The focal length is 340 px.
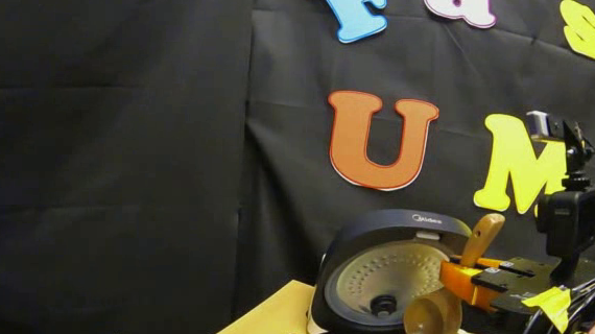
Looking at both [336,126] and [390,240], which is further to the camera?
[336,126]

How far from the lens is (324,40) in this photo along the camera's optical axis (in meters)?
0.972

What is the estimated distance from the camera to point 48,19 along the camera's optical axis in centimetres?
51.5

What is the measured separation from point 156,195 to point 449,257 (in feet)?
2.280

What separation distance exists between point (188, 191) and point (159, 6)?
1.907ft

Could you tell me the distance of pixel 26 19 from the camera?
47.4 centimetres

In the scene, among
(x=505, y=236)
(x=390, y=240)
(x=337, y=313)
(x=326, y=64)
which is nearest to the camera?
(x=390, y=240)

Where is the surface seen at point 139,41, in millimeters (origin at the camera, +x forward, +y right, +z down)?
(701, -364, -365)

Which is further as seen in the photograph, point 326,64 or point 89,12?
point 326,64

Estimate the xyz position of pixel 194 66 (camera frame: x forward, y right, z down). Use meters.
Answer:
(0.837, -0.263, -0.316)

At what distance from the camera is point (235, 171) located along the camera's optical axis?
0.992 meters

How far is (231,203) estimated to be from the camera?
3.255 feet

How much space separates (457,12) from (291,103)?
2.070 ft

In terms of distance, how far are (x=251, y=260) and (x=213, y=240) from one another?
6.15 inches

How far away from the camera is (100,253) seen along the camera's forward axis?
67.8 cm

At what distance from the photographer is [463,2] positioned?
81.2 cm

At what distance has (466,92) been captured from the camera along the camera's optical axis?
83.6 centimetres

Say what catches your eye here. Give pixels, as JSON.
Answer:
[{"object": "wooden spoon", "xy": [439, 309]}]
